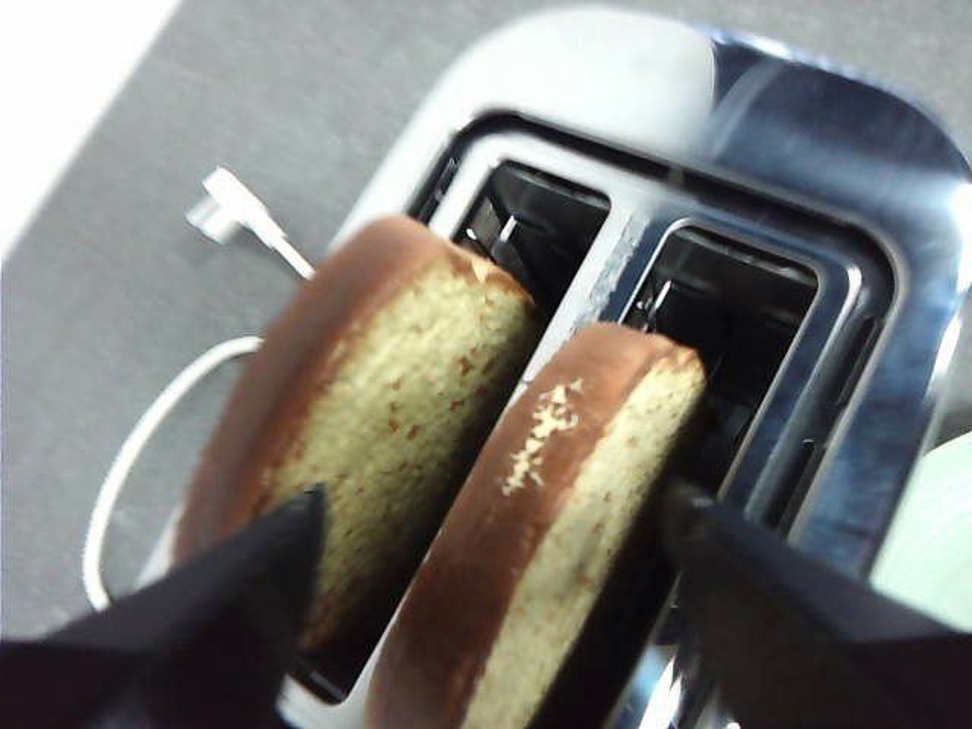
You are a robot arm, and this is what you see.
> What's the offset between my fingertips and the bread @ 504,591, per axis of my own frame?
0.1 centimeters right, then 0.4 centimeters down, then 2.0 centimeters back
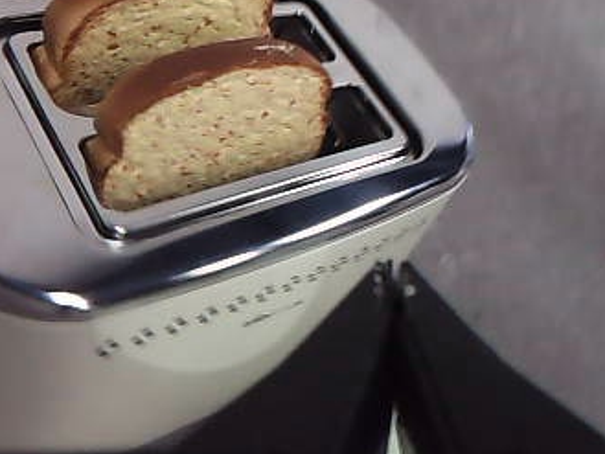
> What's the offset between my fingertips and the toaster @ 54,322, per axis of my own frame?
11.7 centimeters left, then 9.5 centimeters down, then 13.3 centimeters forward
